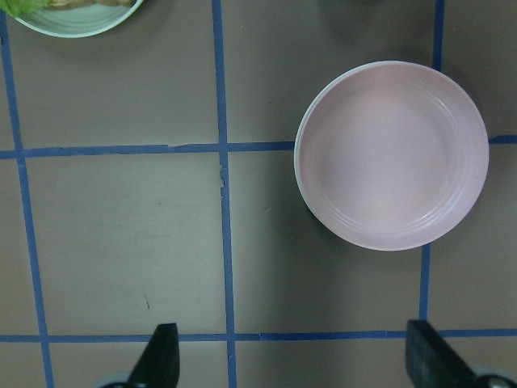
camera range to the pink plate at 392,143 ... 429 millimeters
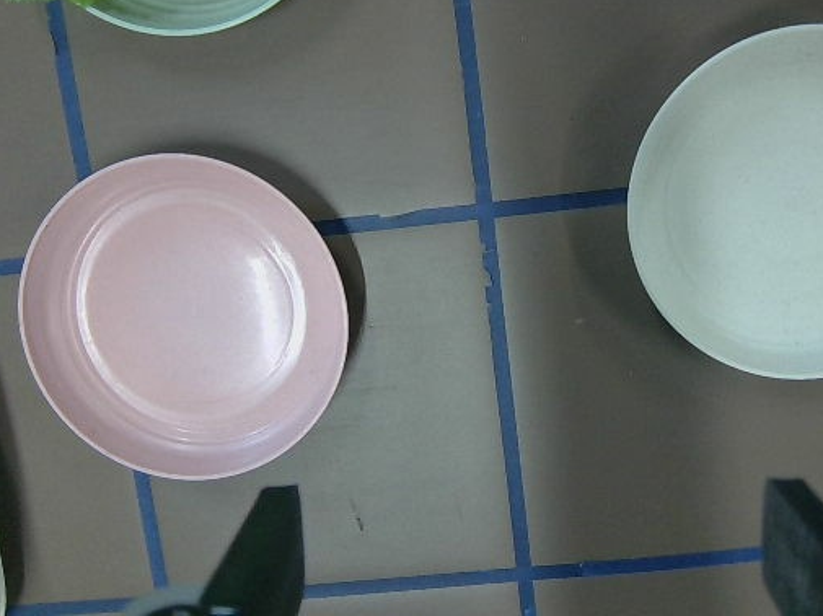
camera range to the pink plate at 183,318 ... 478 millimeters
